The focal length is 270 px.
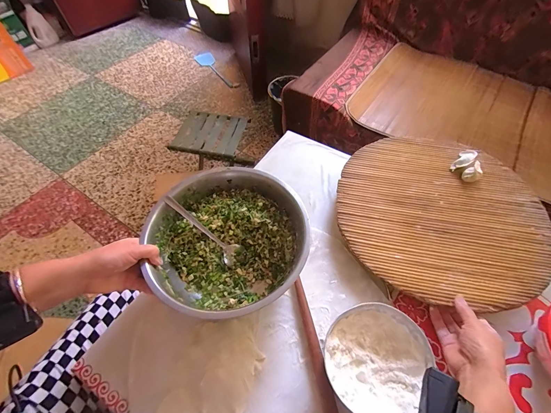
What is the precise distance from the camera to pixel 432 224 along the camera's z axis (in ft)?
1.743

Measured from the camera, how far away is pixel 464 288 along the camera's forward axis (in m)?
0.455

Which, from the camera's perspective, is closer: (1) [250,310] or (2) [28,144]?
(1) [250,310]

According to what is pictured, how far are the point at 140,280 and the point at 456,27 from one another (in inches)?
59.84

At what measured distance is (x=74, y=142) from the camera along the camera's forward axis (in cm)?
158.4

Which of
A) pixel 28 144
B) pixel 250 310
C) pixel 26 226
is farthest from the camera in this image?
pixel 28 144

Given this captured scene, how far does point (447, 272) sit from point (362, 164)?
276 mm

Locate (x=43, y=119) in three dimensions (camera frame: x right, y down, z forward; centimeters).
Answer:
(-146.6, -55.3, 169.6)

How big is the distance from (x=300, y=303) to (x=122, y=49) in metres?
2.629

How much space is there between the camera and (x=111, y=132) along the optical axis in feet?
5.366

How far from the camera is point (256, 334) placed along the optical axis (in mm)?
451

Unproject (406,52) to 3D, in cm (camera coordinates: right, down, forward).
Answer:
(60.5, -71.1, 123.6)

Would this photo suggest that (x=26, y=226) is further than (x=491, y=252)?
Yes

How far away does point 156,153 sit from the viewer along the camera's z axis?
1.541 m

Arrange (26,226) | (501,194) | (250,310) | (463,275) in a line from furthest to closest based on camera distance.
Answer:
(26,226)
(501,194)
(463,275)
(250,310)

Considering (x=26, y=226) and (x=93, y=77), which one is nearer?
(x=26, y=226)

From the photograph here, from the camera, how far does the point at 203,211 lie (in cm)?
50.7

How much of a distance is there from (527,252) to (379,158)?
0.324 m

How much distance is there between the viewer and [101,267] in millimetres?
359

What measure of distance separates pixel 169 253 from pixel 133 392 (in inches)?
8.49

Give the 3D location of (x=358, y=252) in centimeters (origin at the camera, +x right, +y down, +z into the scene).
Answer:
(15.1, 8.5, 49.1)

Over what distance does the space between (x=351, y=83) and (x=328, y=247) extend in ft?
2.745

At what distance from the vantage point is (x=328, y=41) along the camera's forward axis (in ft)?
5.817
